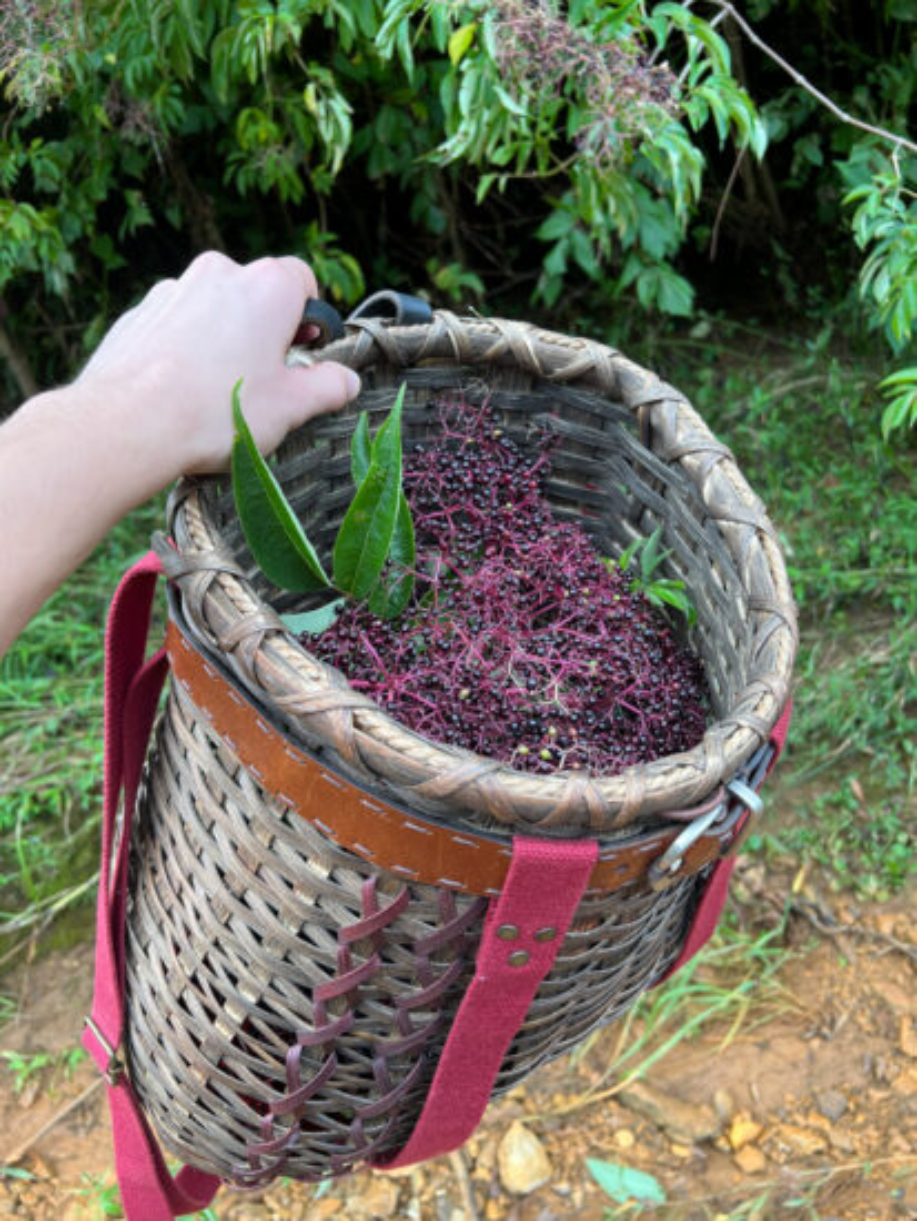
1. Quick one: the elderberry pile seen at 518,624 nearer the lens than the pink webbing strap seen at 500,989?
A. No B. Yes
A
2. Quick one: point 511,389 nearer the lens than the metal clip seen at 680,849?
A. No B. Yes
A
3. Quick one: the wicker basket seen at 314,897 nearer the lens than point 143,815?
A. No B. Yes
B
4. Quick one: point 556,562 nearer the lens than point 194,549?
A. Yes B. No
B
5. how far is the wicker basket seen at 314,897 from the pink webbing strap seen at 500,989 in real life
A. 6 cm B. 18 cm C. 10 cm D. 3 cm
C
6. The elderberry pile seen at 518,624 to the metal clip seen at 680,849, how far?
A. 5 cm B. 22 cm C. 2 cm D. 11 cm
B
7. How far from the camera would you say the basket rim seen at 465,769 is?
A. 77 cm B. 50 cm
A
8. Estimate, in the real 3D scene, the distance from the brown leather trim seen at 389,822 to the basket rim seen at 465,769. Round it.
5 cm
